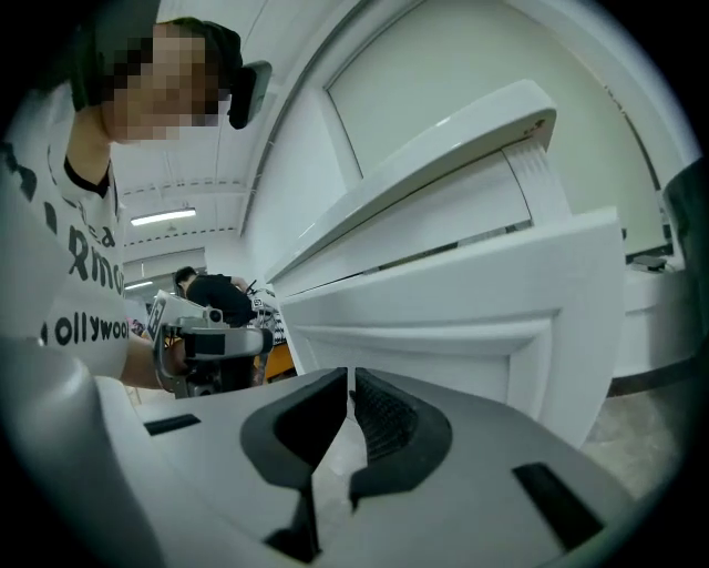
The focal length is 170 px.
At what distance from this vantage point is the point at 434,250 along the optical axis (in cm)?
23.3

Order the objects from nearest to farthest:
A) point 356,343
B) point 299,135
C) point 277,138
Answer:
point 356,343
point 299,135
point 277,138

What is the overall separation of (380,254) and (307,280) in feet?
1.007

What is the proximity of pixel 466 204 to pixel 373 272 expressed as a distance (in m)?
0.196

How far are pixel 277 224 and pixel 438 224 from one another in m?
2.103

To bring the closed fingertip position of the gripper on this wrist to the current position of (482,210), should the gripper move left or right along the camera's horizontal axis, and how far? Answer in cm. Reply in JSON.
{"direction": "right", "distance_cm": 17.1}

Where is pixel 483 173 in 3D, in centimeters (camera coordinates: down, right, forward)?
(-14.0, 16.4, 15.5)

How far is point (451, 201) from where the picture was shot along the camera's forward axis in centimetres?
19.6

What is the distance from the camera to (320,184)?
1149mm

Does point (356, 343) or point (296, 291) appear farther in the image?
point (296, 291)

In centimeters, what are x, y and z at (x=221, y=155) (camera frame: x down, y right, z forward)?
(-186.9, -189.9, 168.7)

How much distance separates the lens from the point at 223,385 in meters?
0.133

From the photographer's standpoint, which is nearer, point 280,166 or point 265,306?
point 265,306

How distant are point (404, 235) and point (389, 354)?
0.209 m

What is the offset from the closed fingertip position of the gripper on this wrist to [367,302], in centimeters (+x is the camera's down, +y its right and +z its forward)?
(-4.2, 1.7, 0.1)

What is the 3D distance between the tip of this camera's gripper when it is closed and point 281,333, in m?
1.143

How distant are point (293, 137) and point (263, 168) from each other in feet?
3.712

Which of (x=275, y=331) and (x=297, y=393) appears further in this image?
(x=275, y=331)

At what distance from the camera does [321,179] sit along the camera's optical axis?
112.3 cm

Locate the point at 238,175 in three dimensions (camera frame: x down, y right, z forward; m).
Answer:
(-1.860, -1.933, 2.234)

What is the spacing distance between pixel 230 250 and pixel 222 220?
826mm

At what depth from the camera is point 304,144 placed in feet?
3.992

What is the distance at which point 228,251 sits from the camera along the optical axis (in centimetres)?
376.0

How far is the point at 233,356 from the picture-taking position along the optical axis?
125 millimetres

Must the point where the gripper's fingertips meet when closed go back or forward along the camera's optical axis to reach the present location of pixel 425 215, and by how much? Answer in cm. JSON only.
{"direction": "forward", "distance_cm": 12.1}

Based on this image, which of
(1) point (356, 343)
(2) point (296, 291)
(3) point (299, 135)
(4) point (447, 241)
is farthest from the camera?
(3) point (299, 135)

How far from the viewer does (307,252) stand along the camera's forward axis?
1.461 ft
